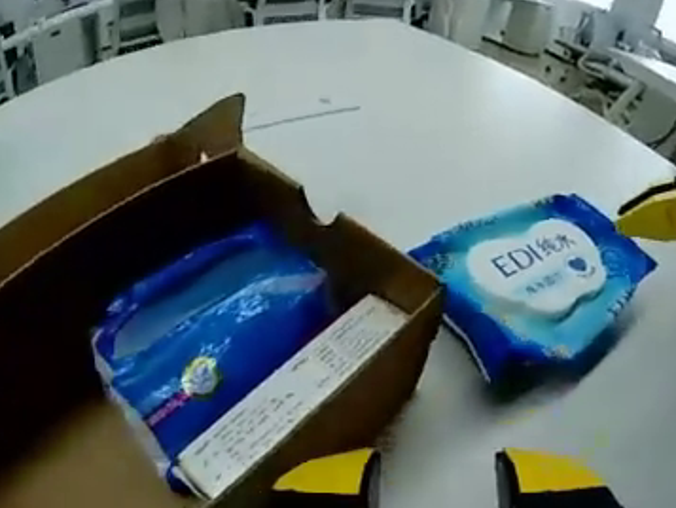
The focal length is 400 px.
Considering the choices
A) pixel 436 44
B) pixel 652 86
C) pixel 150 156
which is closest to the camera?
pixel 150 156

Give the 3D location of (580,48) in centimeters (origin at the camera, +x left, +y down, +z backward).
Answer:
(-219.1, -207.9, -299.2)

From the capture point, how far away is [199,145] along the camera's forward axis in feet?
0.98

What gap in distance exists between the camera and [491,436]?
192 mm

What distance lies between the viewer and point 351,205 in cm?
34.3

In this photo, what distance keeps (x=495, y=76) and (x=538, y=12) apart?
13.220 ft

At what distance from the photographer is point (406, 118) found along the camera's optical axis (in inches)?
19.07

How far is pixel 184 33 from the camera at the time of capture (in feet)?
7.66

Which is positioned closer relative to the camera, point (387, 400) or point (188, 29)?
point (387, 400)

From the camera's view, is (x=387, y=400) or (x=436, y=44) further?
(x=436, y=44)

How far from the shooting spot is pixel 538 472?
8.2 cm

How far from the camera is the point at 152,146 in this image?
13.23 inches

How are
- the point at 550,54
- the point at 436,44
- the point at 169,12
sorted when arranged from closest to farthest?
1. the point at 436,44
2. the point at 169,12
3. the point at 550,54

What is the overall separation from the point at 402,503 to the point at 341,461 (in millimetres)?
98

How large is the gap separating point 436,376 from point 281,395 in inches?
4.41

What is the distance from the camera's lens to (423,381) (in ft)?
0.72

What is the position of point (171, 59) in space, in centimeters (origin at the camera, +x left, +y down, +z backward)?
(36.5, -38.9, -70.5)

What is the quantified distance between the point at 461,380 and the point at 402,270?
94 millimetres

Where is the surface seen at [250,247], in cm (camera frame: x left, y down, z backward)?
(4.9, -0.4, -21.8)

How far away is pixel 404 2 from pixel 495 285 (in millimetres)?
3253

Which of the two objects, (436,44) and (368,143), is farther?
(436,44)

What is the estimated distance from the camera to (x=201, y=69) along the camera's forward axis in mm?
636

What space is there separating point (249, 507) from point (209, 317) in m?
0.09
